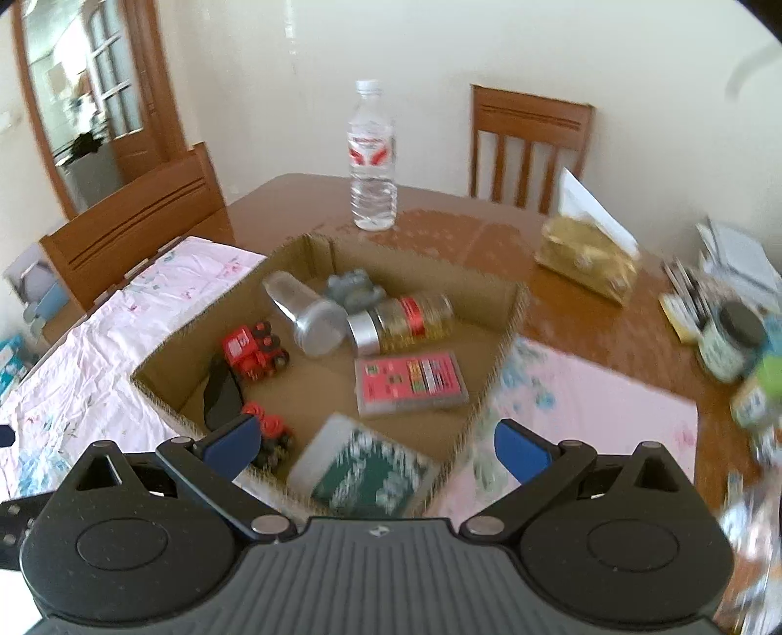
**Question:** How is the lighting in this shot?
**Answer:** Bright, mostly even indoor light

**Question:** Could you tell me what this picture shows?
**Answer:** A gripper with two open fingers faces an open cardboard box of small items on a table, with wooden chairs and household things around it.

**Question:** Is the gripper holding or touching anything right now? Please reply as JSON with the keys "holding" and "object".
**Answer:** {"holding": false, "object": null}

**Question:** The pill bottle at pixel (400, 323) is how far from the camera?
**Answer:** ~12.1 in

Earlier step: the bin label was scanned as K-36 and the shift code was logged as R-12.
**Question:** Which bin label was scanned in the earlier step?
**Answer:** The scanned bin label was K-36.

